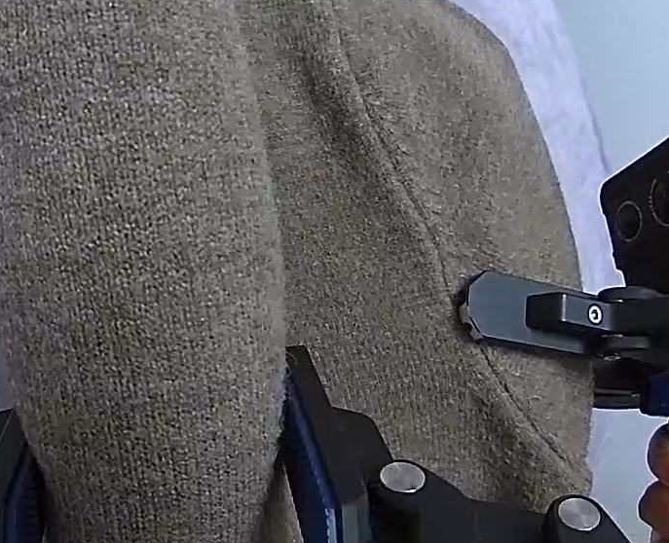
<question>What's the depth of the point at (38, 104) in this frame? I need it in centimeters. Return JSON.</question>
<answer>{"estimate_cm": 7.2}</answer>
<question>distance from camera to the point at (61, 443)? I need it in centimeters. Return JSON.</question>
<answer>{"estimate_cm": 7.8}</answer>
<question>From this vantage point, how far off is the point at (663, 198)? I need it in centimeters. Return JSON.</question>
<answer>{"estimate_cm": 22.3}</answer>
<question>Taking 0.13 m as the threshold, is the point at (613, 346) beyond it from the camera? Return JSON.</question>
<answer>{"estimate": true}</answer>
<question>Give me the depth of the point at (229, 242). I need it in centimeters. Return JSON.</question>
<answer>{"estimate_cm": 8.7}</answer>
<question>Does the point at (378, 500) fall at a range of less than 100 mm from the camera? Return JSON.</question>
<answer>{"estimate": true}</answer>
